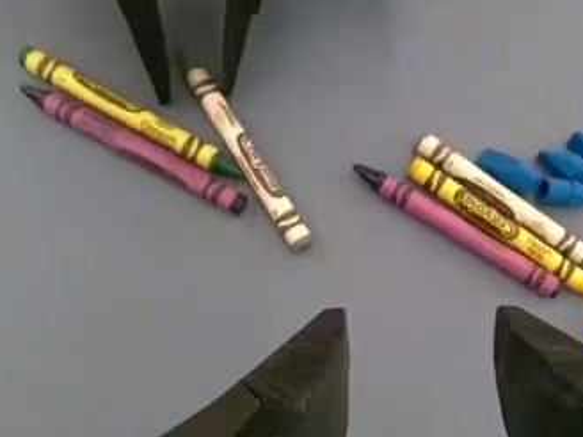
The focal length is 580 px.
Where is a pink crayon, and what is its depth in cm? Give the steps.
Location: (57, 105)
Edges: (21, 85), (245, 206)
Apparent span = √((245 − 21)² + (206 − 85)²) = 255 px
Actual span ≈ 9.3 cm
Distance = focal length × actual span ÷ apparent span = 580 × 9.3 ÷ 255 = 21.2 cm
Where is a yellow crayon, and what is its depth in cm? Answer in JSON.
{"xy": [471, 206], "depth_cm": 21.9}
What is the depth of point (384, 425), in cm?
20.1
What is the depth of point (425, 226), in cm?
22.1
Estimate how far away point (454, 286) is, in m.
0.217
